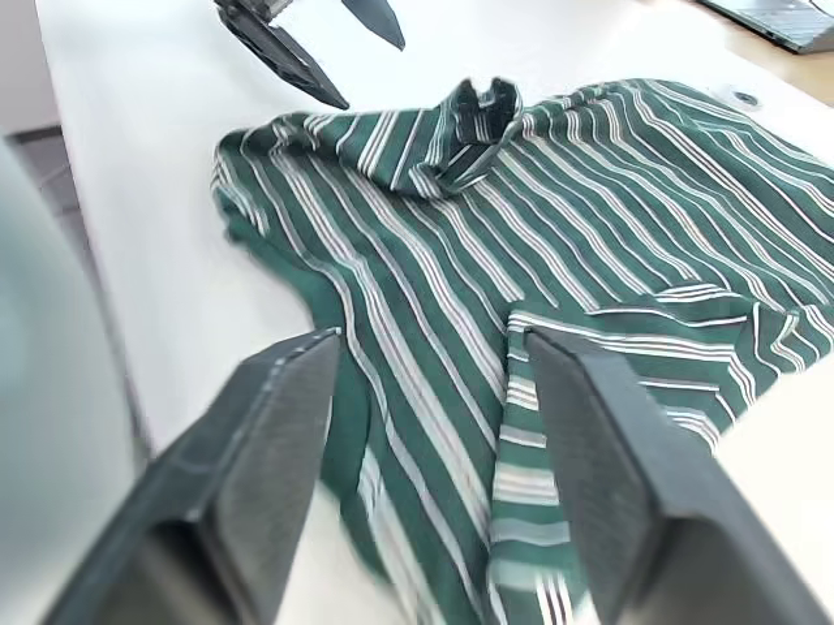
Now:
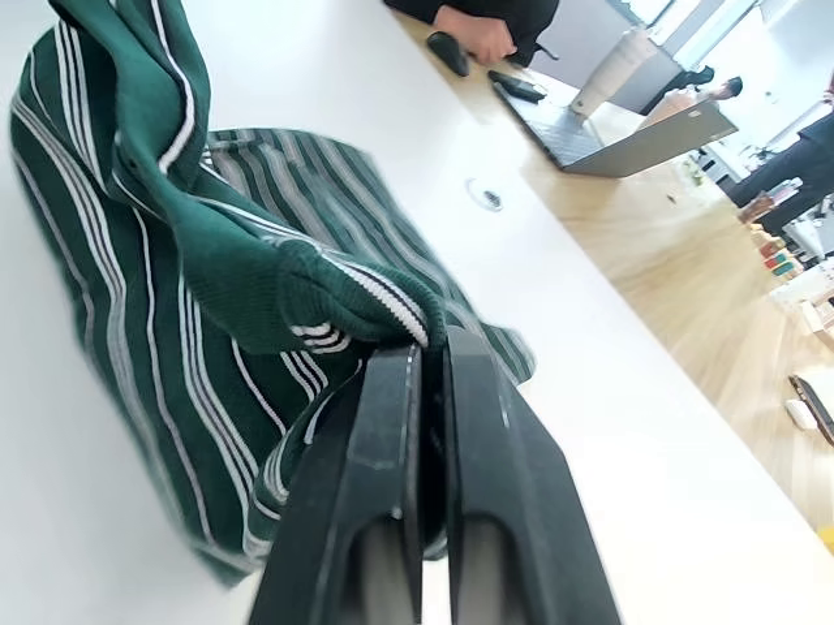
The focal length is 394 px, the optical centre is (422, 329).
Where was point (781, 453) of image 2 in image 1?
out of view
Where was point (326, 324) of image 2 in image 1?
moved
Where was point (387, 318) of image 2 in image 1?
moved
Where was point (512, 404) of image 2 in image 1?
on the gripper
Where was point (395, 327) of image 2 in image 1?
moved
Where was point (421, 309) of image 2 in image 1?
moved
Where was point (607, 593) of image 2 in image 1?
on the gripper
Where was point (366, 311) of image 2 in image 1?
moved
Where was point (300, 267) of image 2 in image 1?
moved
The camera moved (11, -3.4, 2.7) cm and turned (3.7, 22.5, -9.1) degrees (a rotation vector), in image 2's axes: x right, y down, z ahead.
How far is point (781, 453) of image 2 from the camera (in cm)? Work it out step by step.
Match in image 1: out of view, so can't triangulate
Estimated depth ≈ 51.7 cm
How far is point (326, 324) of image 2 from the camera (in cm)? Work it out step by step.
Match in image 1: it moved, so can't triangulate
Estimated depth ≈ 7.9 cm
